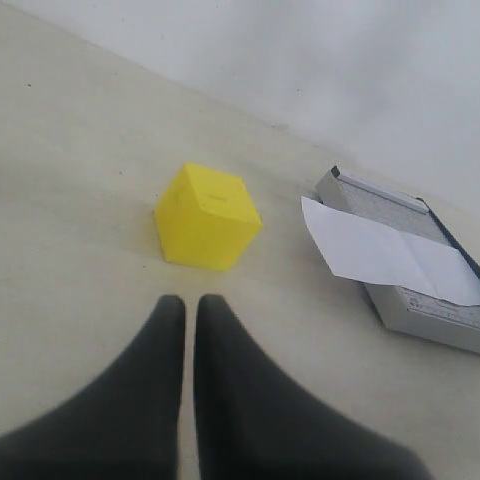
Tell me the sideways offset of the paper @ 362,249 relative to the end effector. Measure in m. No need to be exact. Right: 0.18 m
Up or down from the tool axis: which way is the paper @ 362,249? Down
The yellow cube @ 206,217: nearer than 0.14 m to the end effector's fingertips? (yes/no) No
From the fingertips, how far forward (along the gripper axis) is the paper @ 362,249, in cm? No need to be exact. 35 cm
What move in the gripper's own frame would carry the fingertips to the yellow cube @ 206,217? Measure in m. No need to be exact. Right: 0.01 m, down: 0.06 m and forward: 0.24 m
